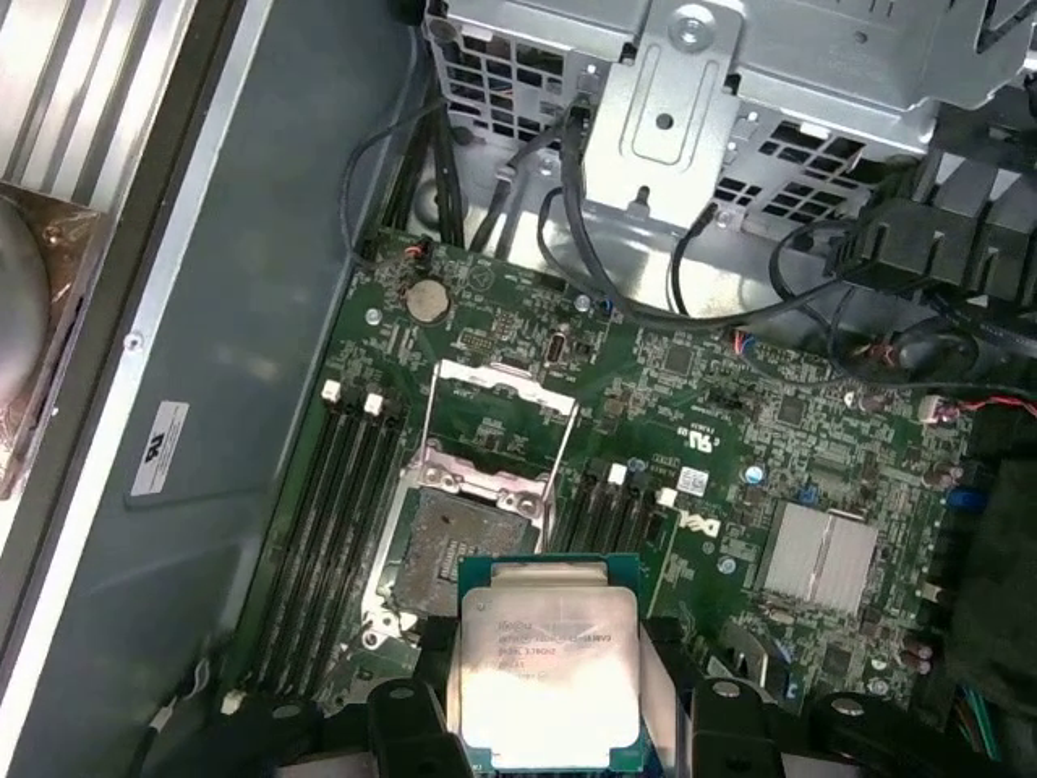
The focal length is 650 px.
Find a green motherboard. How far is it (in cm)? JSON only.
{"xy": [715, 470], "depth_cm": 30.3}
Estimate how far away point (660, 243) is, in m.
0.324
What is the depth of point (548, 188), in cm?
32.8
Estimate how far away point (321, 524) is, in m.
0.302
